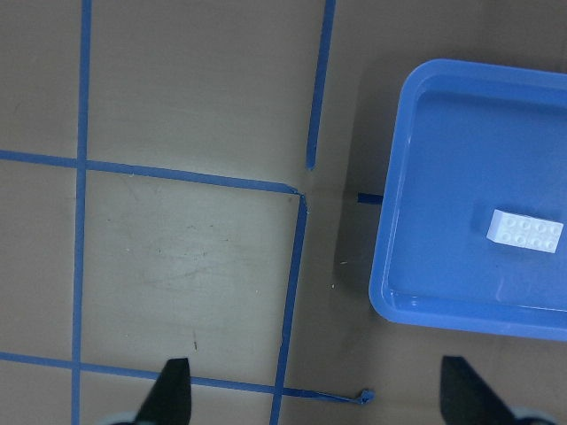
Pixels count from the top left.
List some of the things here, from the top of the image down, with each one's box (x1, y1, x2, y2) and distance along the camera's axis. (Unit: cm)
- blue plastic tray: [369, 59, 567, 340], 42.4 cm
- white toy brick: [486, 209, 563, 253], 42.2 cm

